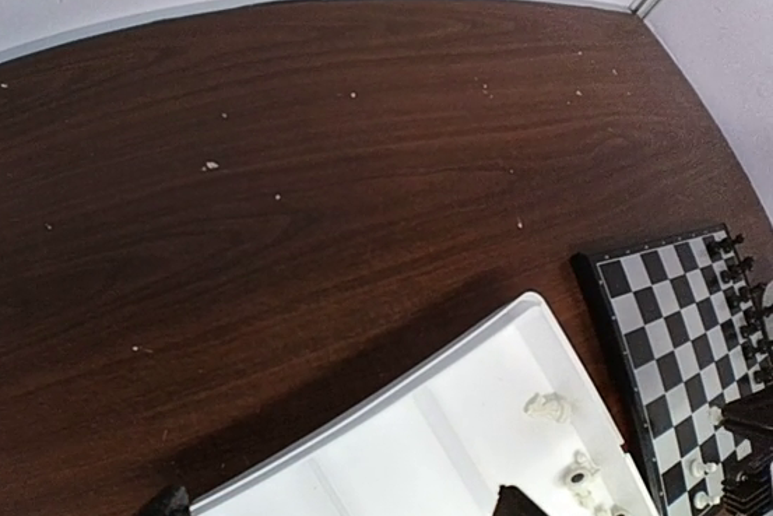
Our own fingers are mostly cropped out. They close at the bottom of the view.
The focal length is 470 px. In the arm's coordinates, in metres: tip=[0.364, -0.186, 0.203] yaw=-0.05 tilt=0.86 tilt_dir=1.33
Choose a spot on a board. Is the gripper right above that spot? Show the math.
Board: at (668, 319)
Going straight down, the gripper lands at: (274, 479)
Error right in the image ~ 0.345 m
Error up in the image ~ 0.114 m
Image right, in the arm's axes = (cos(yaw), sin(yaw)) = (cos(-0.05), sin(-0.05)) = (0.999, -0.050)
Image up, in the arm's axes = (-sin(yaw), cos(yaw)) = (0.050, 0.999)
Move = error right * image right + error up * image up = 0.345 * (0.999, -0.050) + 0.114 * (0.050, 0.999) = (0.350, 0.097) m
New position = tip + move = (0.364, -0.186) + (0.350, 0.097) = (0.714, -0.089) m
Length of the move = sqrt(0.350**2 + 0.097**2) = 0.363 m
Lined up (within 0.02 m)? 0.363 >= 0.02, so no
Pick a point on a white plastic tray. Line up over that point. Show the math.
White plastic tray: at (379, 504)
Going straight down, the gripper lands at: (274, 479)
Error right in the image ~ 0.066 m
Error up in the image ~ -0.016 m
Image right, in the arm's axes = (cos(yaw), sin(yaw)) = (cos(-0.05), sin(-0.05)) = (0.999, -0.050)
Image up, in the arm's axes = (-sin(yaw), cos(yaw)) = (0.050, 0.999)
Move = error right * image right + error up * image up = 0.066 * (0.999, -0.050) + (-0.016) * (0.050, 0.999) = (0.065, -0.019) m
New position = tip + move = (0.364, -0.186) + (0.065, -0.019) = (0.429, -0.205) m
Length of the move = sqrt(0.065**2 + (-0.019)**2) = 0.068 m
Already lined up (within 0.02 m)? 0.068 >= 0.02, so no
